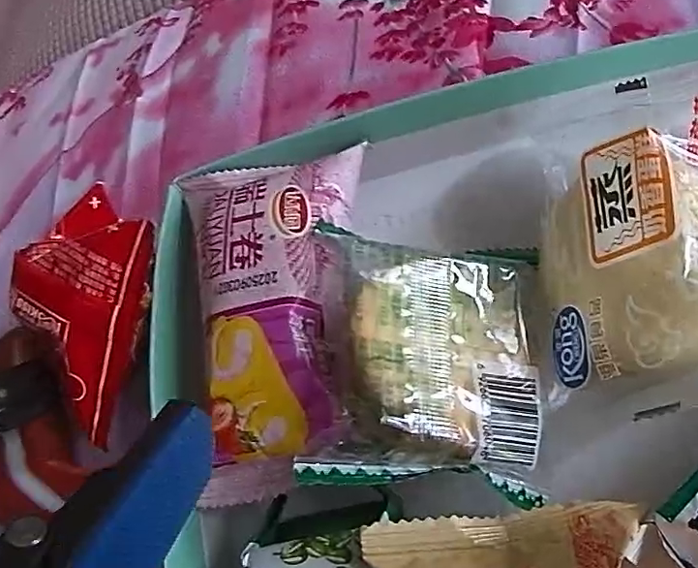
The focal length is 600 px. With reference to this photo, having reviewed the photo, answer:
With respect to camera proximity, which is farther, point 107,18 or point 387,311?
point 107,18

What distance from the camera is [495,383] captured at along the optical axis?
0.447 feet

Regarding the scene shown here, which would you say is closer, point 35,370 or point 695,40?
point 695,40

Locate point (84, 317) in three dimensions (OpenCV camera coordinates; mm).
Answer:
(-81, 11, 169)

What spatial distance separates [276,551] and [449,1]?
0.222 m

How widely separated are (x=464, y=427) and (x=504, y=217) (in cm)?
8.2

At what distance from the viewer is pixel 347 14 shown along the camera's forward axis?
255mm

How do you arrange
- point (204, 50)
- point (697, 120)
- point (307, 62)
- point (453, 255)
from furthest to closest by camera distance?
point (204, 50) > point (307, 62) > point (453, 255) > point (697, 120)

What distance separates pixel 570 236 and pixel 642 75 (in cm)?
8.0

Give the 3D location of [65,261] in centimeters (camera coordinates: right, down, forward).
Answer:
(-9.2, -0.5, 17.7)

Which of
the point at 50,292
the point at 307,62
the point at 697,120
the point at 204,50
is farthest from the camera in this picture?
the point at 204,50

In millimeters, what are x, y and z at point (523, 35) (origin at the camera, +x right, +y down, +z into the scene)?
(68, -99, 215)

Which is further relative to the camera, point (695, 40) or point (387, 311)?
point (695, 40)

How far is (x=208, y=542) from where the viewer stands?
0.163 meters

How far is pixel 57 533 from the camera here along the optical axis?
0.238ft

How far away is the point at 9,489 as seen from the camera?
7.11 inches

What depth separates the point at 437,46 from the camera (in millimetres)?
226

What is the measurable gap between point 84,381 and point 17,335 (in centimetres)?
5.6

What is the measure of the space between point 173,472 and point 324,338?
0.213 ft

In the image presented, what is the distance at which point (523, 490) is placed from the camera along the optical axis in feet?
0.450

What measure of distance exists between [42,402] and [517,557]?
15.8cm

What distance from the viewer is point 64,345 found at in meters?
0.170

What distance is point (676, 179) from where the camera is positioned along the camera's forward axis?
116mm
